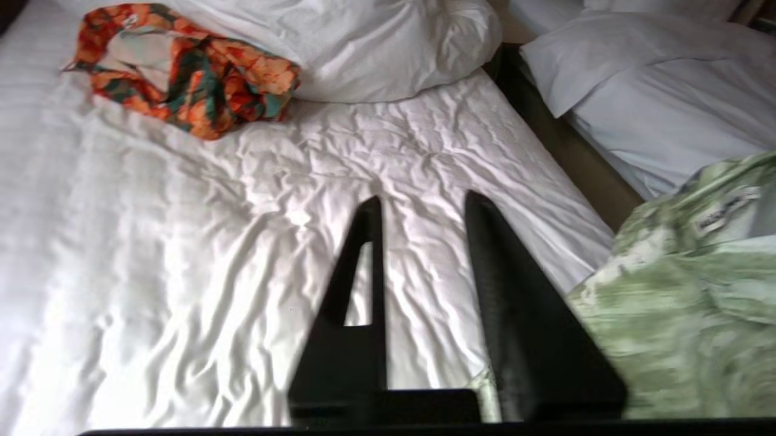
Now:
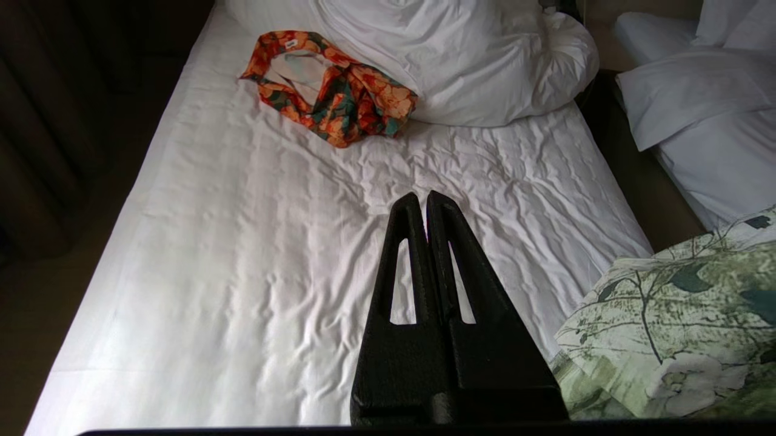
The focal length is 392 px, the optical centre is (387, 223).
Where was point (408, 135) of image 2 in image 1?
[298, 117]
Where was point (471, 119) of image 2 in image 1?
[372, 92]
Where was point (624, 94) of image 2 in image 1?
[530, 64]
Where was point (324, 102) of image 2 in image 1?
[180, 85]
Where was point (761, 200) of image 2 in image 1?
[681, 147]
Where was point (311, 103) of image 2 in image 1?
[164, 89]
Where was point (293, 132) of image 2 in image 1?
[143, 127]
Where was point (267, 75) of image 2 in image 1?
[101, 62]
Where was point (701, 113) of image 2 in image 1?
[606, 71]
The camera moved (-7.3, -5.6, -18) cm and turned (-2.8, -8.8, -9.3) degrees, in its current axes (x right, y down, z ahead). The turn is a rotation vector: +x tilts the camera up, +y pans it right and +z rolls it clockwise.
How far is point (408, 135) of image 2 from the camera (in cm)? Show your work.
Match in image 1: (298, 117)
Lens distortion: small
Without the rotation = (298, 117) rotated by (2.8, 8.8, 9.3) degrees = (378, 90)
Disparity in y = 90 − 135 = -45 px
Pixels from centre = 90 − 223 = -133 px
Depth = (focal length × move down − pixels from centre × move ahead) / disparity = (392 × (-5.6) − (-133) × (-18)) / (-45) = (-2195.2 − 2394) / (-45) = -4589.2 / (-45) = 102.0 cm
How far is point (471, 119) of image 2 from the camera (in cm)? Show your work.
Match in image 1: (372, 92)
Lens distortion: small
Without the rotation = (372, 92) rotated by (2.8, 8.8, 9.3) degrees = (456, 73)
Disparity in y = 73 − 119 = -46 px
Pixels from centre = 73 − 223 = -150 px
Depth = (focal length × move down − pixels from centre × move ahead) / disparity = (392 × (-5.6) − (-150) × (-18)) / (-46) = (-2195.2 − 2700) / (-46) = -4895.2 / (-46) = 106.4 cm
